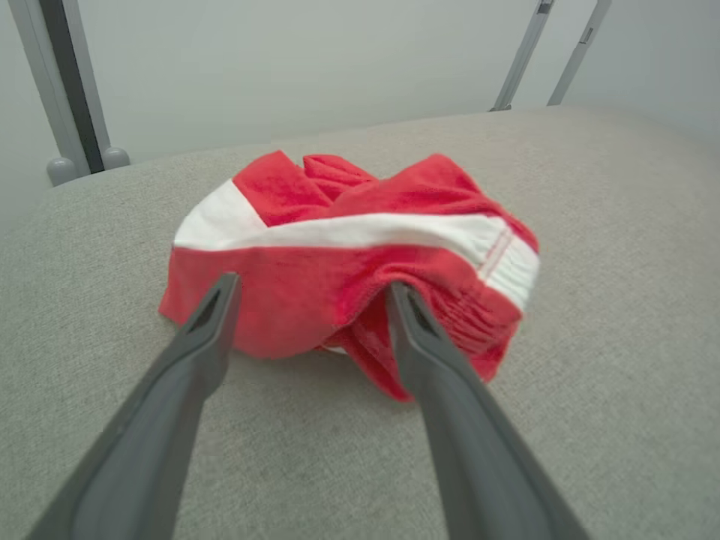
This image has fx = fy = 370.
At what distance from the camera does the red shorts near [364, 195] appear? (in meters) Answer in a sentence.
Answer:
It's about 0.137 meters away.
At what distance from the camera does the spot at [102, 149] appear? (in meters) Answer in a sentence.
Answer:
It's about 0.540 meters away.
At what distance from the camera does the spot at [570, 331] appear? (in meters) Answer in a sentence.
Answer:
It's about 0.255 meters away.
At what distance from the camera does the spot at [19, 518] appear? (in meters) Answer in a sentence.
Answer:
It's about 0.145 meters away.
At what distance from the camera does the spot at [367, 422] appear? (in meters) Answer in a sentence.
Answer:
It's about 0.186 meters away.
